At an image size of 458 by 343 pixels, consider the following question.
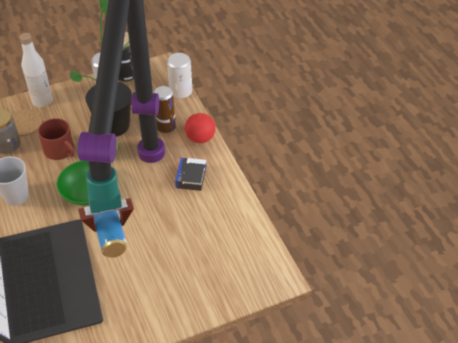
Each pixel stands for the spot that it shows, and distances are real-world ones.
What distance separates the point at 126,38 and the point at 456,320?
157.1cm

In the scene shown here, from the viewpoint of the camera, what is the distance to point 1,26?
150.75 inches

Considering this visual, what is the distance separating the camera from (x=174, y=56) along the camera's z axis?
2.049 meters

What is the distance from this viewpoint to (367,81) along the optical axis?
11.573ft

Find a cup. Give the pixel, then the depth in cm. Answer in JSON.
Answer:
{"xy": [16, 188], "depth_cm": 179.6}

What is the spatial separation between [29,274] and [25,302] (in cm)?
7.6

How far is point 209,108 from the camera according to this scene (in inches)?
134.34

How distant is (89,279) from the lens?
5.549ft

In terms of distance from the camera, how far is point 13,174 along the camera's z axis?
6.104 ft

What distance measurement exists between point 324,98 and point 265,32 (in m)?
0.566

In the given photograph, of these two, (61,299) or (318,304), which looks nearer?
(61,299)

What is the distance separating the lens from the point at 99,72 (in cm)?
140.6

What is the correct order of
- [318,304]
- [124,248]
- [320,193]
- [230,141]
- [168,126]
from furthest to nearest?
[230,141]
[320,193]
[318,304]
[168,126]
[124,248]

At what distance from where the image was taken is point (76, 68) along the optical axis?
3603 mm

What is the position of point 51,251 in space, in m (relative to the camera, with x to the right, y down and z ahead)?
(-0.423, 0.191, 1.744)

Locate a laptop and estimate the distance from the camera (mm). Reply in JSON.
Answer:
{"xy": [46, 284], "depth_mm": 1684}

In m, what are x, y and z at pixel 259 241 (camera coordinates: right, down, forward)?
(0.074, 0.171, 1.774)

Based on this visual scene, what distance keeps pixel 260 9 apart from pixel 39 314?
2.641 meters

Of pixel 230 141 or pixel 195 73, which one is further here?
pixel 195 73
